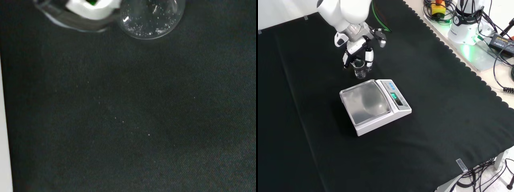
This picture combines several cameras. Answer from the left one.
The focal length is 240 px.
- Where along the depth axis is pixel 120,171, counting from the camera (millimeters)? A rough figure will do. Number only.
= 149
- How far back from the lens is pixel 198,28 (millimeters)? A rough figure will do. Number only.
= 172
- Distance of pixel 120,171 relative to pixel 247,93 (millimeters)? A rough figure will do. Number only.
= 92
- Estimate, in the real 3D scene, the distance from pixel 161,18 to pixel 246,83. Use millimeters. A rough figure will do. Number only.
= 71
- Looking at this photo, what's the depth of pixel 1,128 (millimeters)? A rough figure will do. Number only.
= 157
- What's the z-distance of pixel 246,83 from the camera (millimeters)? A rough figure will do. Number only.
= 155
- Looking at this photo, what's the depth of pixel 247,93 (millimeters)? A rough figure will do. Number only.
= 153
